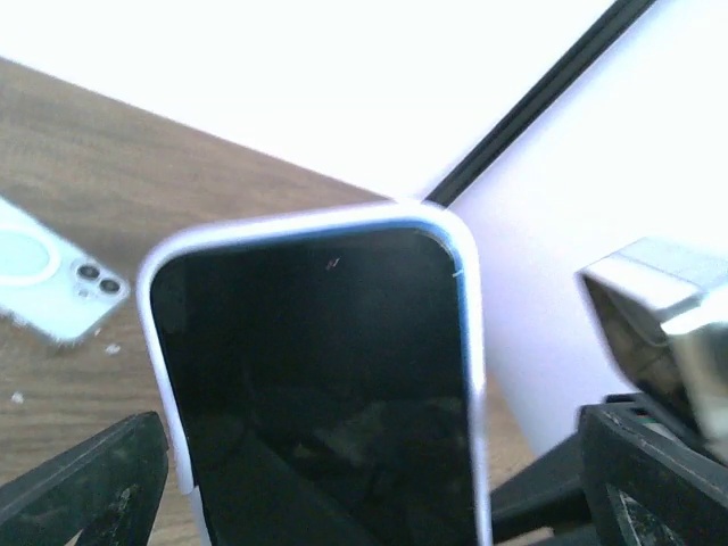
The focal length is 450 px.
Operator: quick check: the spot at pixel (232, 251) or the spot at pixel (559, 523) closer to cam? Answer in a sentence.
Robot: The spot at pixel (232, 251) is the nearer one.
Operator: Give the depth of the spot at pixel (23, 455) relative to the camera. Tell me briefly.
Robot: Maybe 0.251 m.
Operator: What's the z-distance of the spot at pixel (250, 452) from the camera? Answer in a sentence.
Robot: I'd say 0.109 m.
